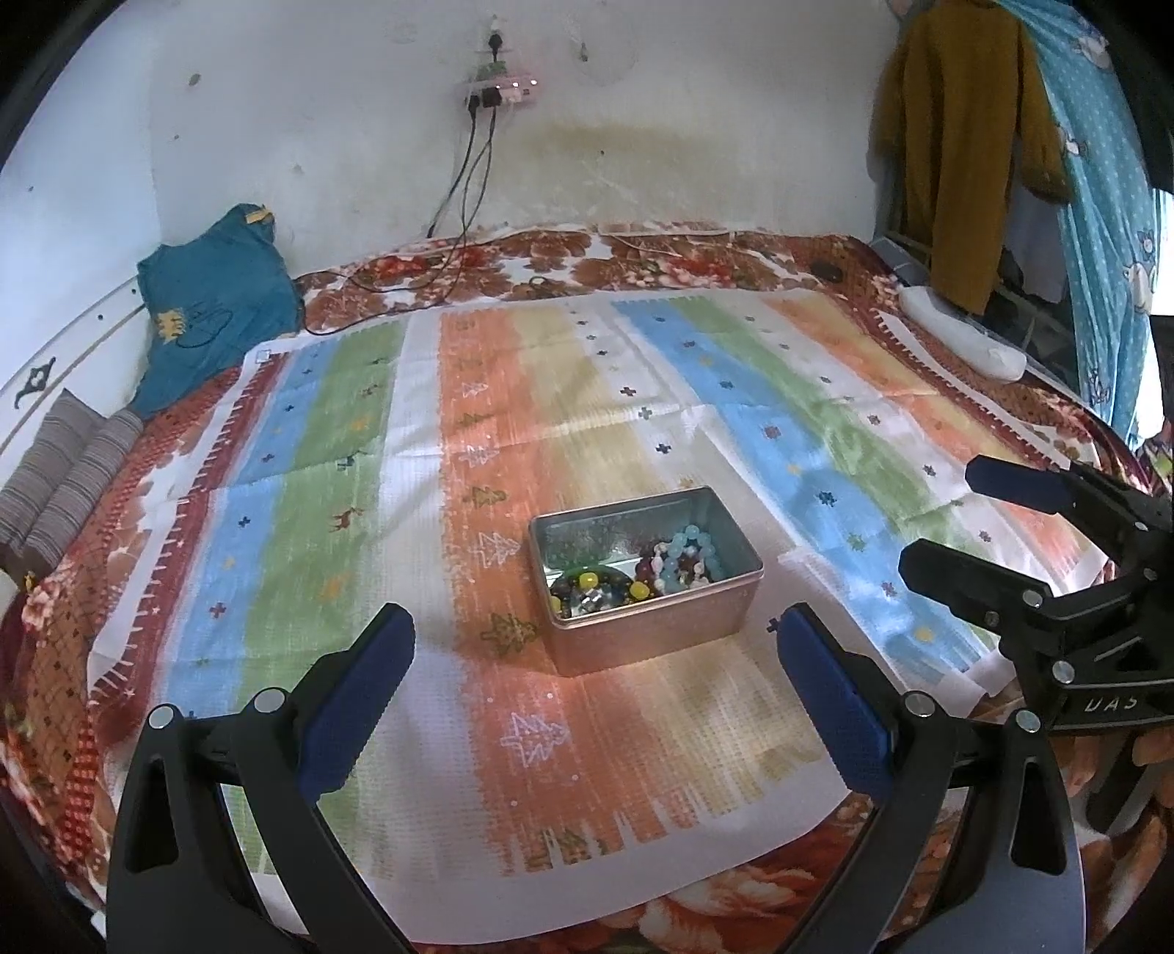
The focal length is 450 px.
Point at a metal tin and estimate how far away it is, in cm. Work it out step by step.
Position in the image: (609, 534)
Edges: (635, 500), (663, 653)
Size in the image = √((663 − 635)² + (653 − 500)²) = 156 px
Real size ≈ 11.0 cm
Depth = focal length × real size / size in the image = 450 × 11.0 / 156 = 31.7 cm
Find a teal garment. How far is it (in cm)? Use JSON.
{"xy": [226, 312], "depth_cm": 61.2}
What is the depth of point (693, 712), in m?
0.249
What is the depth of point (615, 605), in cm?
31.7
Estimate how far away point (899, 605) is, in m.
0.309
